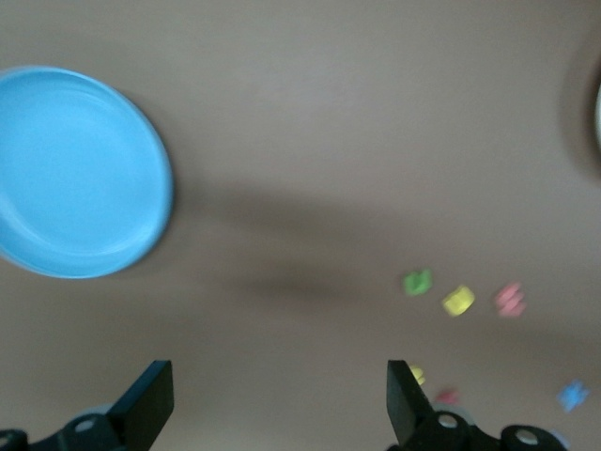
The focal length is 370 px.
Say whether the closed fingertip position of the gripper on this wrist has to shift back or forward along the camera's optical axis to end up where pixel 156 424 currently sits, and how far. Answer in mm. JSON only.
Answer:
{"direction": "back", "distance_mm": 30}

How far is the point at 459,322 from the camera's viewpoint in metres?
0.420

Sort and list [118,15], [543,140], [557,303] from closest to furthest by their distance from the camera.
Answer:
[118,15] → [543,140] → [557,303]

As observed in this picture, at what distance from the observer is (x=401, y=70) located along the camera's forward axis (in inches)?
13.94

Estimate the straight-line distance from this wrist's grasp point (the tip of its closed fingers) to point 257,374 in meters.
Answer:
0.285

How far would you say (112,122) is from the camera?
1.143 feet

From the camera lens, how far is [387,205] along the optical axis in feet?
1.262

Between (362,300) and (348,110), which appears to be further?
(362,300)

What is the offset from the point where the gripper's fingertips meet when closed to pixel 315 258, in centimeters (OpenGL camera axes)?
(2.4, 3.1, -23.1)

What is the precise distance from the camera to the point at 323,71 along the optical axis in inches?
13.85

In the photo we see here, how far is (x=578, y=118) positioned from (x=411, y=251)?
0.216m

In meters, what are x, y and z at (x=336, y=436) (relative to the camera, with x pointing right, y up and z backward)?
(0.041, -0.257, -0.449)

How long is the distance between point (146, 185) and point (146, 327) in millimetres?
161

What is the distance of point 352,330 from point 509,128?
10.72 inches

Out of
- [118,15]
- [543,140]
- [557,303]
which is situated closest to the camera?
[118,15]

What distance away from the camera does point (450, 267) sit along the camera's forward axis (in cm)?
40.3

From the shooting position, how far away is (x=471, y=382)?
44.0 cm

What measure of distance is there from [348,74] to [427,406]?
0.315m

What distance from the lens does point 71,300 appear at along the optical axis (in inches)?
15.53

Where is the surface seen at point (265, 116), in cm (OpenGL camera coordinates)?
(-3.8, 11.2, -35.9)

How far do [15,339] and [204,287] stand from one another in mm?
221

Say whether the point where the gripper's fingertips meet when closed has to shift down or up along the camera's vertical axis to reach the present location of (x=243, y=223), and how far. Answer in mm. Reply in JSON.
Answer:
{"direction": "up", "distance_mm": 69}

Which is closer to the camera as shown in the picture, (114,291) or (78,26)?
(78,26)

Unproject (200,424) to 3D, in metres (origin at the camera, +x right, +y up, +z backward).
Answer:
(-0.124, -0.235, -0.436)

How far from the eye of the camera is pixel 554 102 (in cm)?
36.6

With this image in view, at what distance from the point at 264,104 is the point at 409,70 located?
146mm
